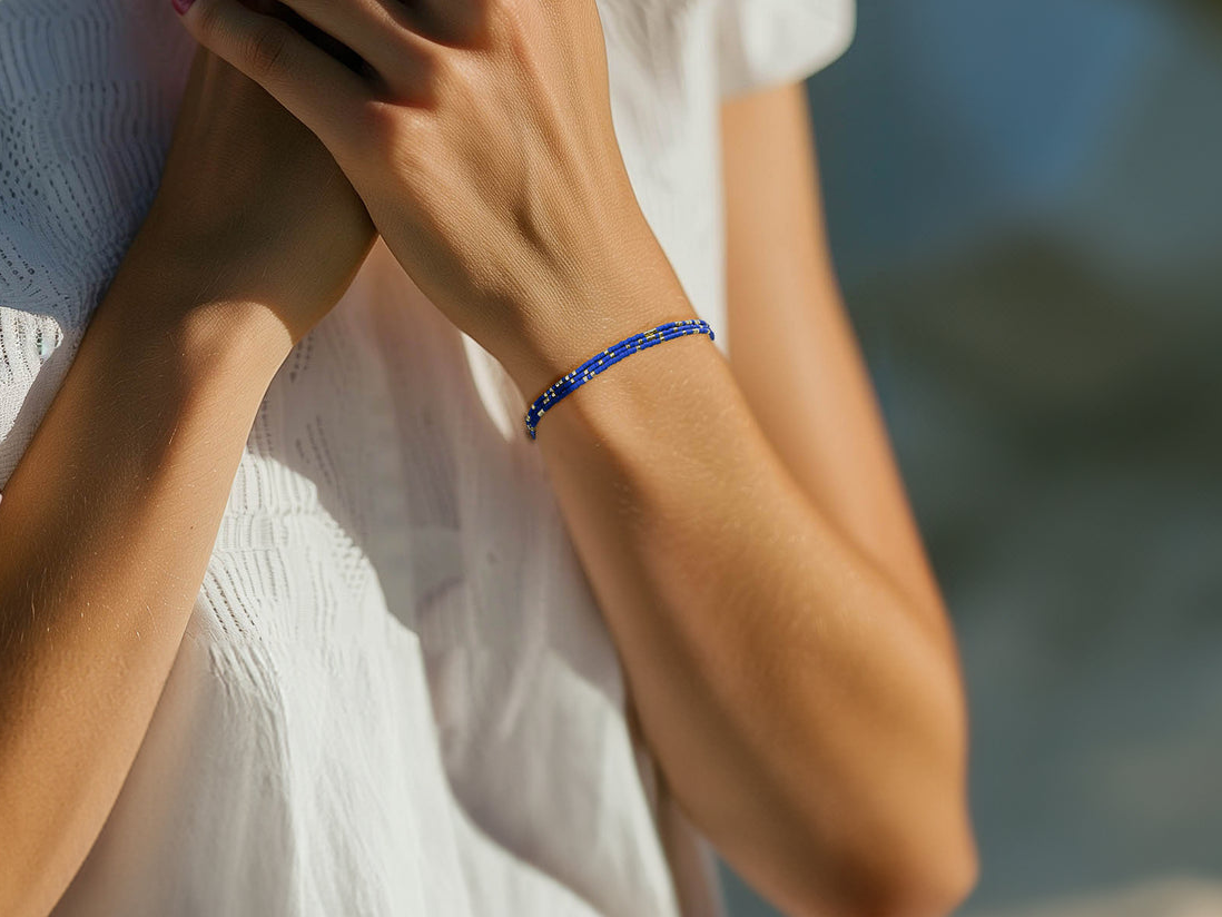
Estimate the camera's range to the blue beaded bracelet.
59.9 cm.
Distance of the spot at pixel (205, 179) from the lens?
59.3 cm.
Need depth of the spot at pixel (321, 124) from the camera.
58.1 cm.
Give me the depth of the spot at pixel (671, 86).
68.9 cm.
